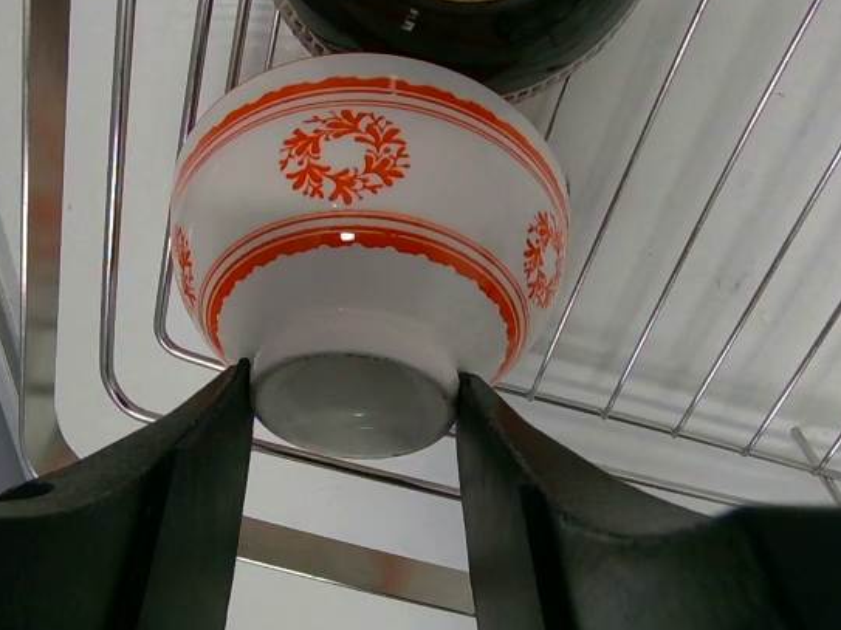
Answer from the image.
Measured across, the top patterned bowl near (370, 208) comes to 97 millimetres.
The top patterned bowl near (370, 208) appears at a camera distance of 128 millimetres.
